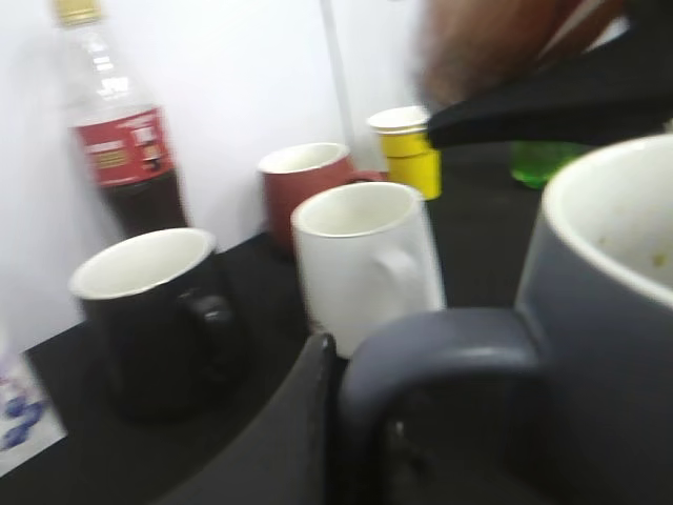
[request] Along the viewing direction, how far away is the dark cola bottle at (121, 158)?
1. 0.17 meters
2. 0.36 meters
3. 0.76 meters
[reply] 2
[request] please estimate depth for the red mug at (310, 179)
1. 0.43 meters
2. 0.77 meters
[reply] 1
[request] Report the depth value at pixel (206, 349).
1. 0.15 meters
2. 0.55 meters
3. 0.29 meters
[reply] 3
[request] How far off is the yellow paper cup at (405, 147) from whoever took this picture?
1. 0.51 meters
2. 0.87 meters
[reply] 1
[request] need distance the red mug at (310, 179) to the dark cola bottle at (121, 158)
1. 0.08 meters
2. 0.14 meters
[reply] 2
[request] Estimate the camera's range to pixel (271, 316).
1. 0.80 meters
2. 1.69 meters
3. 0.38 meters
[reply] 3
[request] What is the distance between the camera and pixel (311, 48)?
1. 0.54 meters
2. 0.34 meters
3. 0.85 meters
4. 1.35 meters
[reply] 1
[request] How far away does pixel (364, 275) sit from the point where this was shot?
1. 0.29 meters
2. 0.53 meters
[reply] 1
